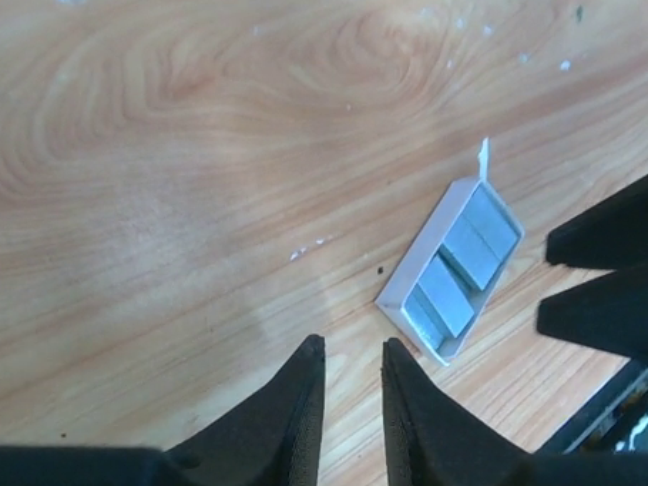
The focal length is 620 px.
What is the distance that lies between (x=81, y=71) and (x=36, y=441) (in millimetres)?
88

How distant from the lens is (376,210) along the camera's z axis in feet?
0.652

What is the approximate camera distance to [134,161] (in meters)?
0.158

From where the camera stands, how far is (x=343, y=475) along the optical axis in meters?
0.190

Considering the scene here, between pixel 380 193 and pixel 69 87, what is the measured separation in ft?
0.314

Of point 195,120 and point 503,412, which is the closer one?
point 195,120

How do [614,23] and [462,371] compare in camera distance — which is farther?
[614,23]

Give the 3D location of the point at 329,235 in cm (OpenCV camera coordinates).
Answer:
(0.2, -0.2, 18.9)

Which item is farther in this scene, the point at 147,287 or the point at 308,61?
the point at 308,61

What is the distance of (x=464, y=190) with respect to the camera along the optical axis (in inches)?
8.13

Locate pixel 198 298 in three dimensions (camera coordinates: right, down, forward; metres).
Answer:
(-0.033, 0.015, 0.166)

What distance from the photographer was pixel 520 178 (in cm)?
23.7

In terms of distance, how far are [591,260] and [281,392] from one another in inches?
4.34

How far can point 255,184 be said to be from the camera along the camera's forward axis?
17.6cm

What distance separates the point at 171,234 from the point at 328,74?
69mm

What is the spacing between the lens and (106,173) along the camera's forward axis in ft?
0.505

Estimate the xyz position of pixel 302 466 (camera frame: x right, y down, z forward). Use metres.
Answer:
(-0.003, 0.033, 0.088)

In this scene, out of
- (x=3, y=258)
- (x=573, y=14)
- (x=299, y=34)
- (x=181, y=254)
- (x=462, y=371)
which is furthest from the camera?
(x=573, y=14)

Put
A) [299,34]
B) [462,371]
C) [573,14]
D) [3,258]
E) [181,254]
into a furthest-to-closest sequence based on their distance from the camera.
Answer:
[573,14], [462,371], [299,34], [181,254], [3,258]

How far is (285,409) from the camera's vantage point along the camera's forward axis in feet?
0.317

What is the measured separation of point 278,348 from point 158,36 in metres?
0.090

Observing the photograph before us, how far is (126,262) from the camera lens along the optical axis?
15.6 cm

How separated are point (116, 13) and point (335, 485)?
146 mm
